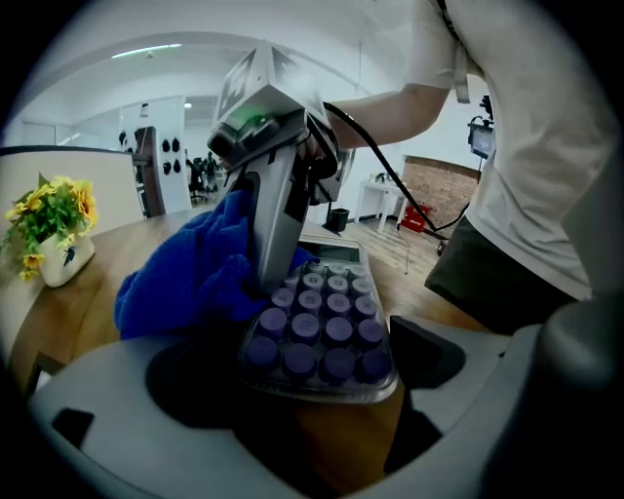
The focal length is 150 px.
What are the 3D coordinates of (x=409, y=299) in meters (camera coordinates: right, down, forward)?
(0.106, 0.058, 0.139)

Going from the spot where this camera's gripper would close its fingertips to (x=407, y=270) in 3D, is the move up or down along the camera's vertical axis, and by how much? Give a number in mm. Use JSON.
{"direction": "down", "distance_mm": 208}

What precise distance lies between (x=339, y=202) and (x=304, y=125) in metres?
2.230

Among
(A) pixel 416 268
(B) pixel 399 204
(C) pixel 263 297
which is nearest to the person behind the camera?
(C) pixel 263 297

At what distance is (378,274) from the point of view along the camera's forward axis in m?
0.176

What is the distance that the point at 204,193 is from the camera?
125.93 inches

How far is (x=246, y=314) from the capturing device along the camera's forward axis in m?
0.096

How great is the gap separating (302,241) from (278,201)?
7.6cm

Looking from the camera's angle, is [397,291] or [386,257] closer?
[397,291]

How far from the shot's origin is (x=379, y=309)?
95 millimetres

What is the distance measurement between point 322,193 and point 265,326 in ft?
0.442

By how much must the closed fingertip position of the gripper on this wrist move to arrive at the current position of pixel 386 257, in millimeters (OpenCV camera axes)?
(869, 76, 1541)

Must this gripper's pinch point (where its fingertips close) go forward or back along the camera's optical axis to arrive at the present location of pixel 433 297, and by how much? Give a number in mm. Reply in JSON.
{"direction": "forward", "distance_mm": 32}

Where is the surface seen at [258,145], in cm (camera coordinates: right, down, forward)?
(-4.8, -9.0, 11.0)

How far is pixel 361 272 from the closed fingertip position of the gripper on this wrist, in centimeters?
4.6

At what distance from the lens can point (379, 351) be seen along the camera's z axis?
0.216ft

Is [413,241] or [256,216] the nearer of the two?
[256,216]

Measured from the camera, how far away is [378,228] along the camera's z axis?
7.577ft

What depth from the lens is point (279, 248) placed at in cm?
10.3

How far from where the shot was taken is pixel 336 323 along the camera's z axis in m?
0.081

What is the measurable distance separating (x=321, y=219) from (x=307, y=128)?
2.086m

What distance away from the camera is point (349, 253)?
16.2 centimetres

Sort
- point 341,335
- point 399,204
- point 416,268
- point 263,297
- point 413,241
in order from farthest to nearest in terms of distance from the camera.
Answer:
point 399,204 → point 413,241 → point 416,268 → point 263,297 → point 341,335

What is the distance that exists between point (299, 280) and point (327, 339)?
0.047m

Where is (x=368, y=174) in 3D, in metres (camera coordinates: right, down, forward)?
(0.904, -1.200, 2.206)

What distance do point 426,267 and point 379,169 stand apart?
67.87 inches

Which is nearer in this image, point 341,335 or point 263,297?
point 341,335
